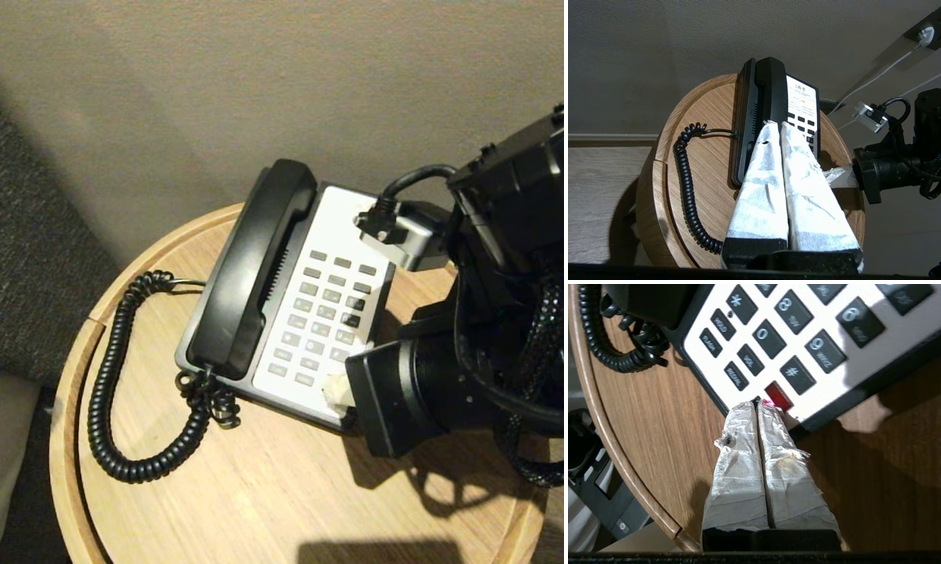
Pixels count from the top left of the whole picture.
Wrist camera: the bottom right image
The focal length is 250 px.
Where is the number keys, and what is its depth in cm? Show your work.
Location: (769, 338)
Opposite edges: (758, 327), (779, 352)
Apparent size = √((779 − 758)² + (352 − 327)²) = 33 px
True size ≈ 1.4 cm
Distance = focal length × true size ÷ apparent size = 250 × 1.4 ÷ 33 = 10.6 cm
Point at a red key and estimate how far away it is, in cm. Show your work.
Location: (778, 396)
Opposite edges: (769, 384), (788, 409)
Apparent size = √((788 − 769)² + (409 − 384)²) = 31 px
True size ≈ 1.4 cm
Distance = focal length × true size ÷ apparent size = 250 × 1.4 ÷ 31 = 11.3 cm
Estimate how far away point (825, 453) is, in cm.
15.0
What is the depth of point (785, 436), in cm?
10.0
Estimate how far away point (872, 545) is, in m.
0.15
